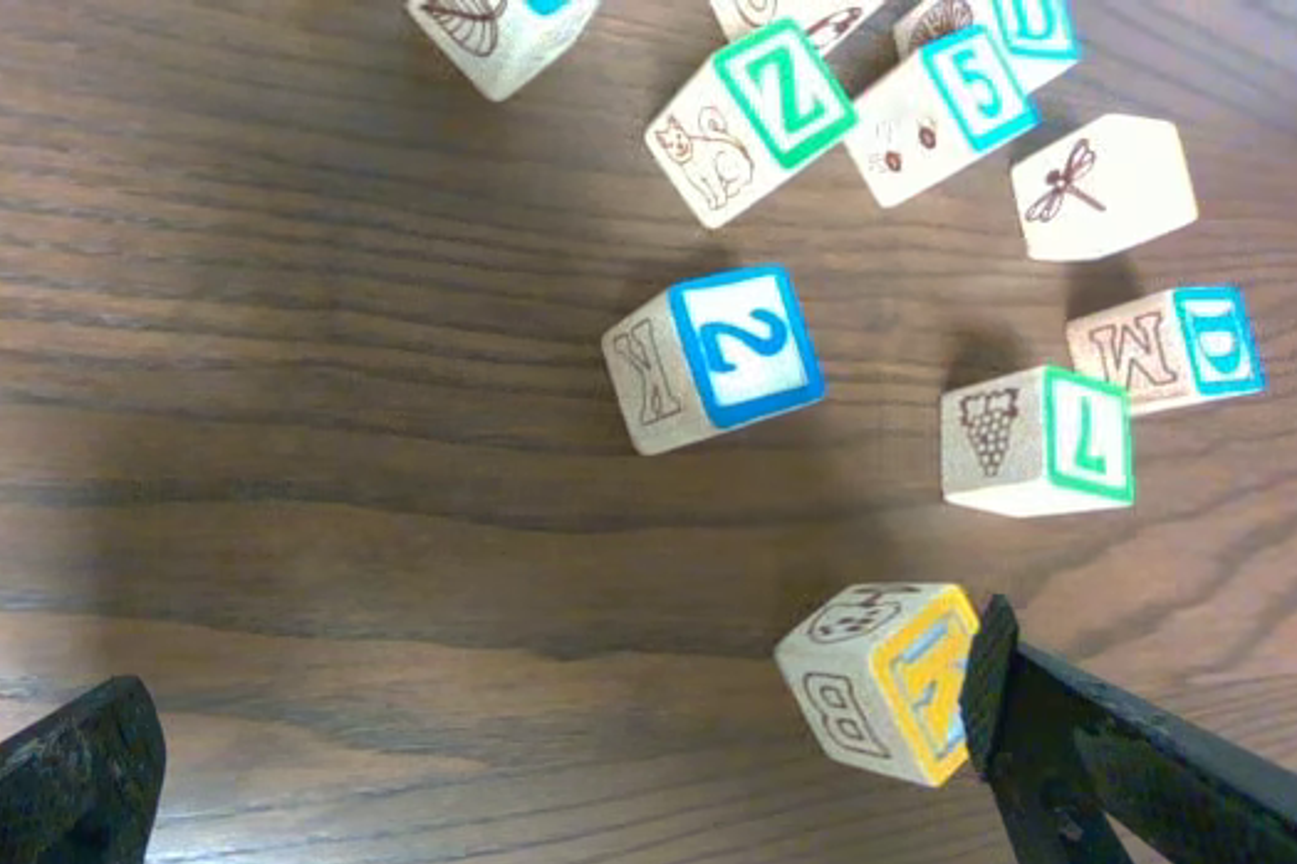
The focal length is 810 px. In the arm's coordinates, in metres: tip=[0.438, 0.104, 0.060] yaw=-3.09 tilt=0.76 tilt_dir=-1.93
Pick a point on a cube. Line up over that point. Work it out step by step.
Cube: at (874, 657)
Where the gripper would land: (421, 703)
Gap right in the picture ≈ 0.083 m
Gap up in the picture ≈ 0.009 m
Picture right, in the arm's axes = (cos(yaw), sin(yaw)) = (cos(-3.09), sin(-3.09)) = (-0.999, -0.052)
Picture up, in the arm's axes = (-sin(yaw), cos(yaw)) = (0.052, -0.999)
Move = gap right × picture right + gap up × picture up = 0.083 × (-0.999, -0.052) + 0.009 × (0.052, -0.999) = (-0.082, -0.013) m
New position = tip + move = (0.438, 0.104) + (-0.082, -0.013) = (0.356, 0.091) m
Length of the move = √((-0.082)² + (-0.013)²) = 0.083 m
Lined up already (within 0.02 m)? 0.083 ≥ 0.02, so no
